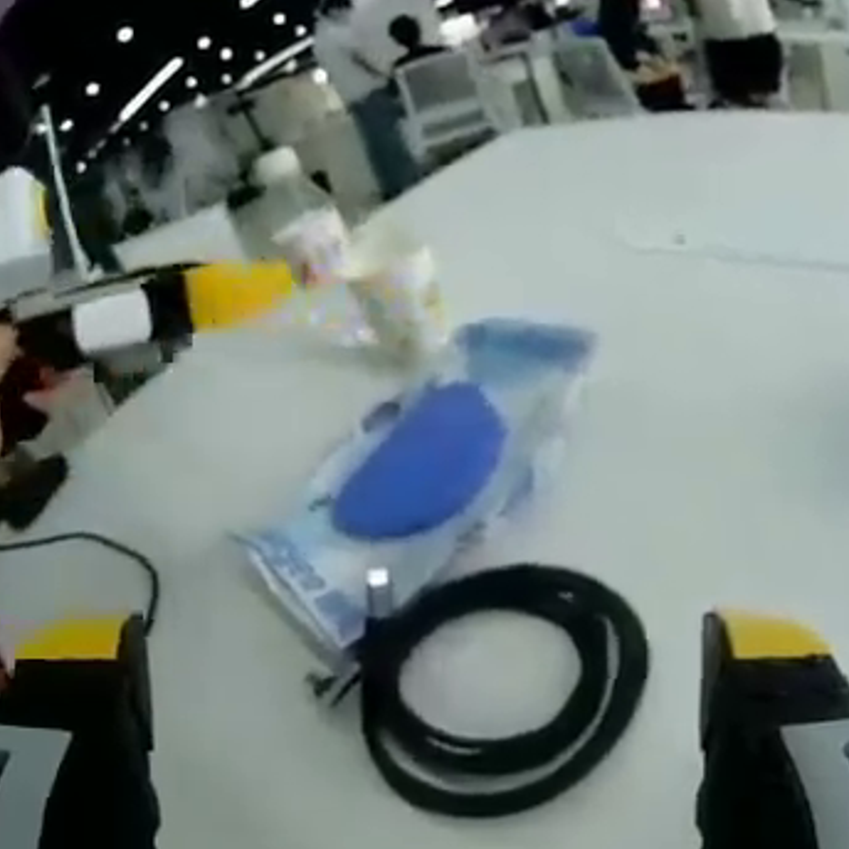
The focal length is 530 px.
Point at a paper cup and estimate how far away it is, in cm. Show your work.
Position in the image: (391, 272)
Endpoints: (356, 302), (439, 286)
Apparent size = √((439 − 356)² + (302 − 286)²) = 85 px
Physical size ≈ 5.8 cm
Depth = focal length × physical size / apparent size = 530 × 5.8 / 85 = 36.2 cm
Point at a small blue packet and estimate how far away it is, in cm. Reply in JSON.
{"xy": [445, 457], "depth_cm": 27.2}
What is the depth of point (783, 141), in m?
0.52
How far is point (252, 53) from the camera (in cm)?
435.5
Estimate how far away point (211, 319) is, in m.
0.22
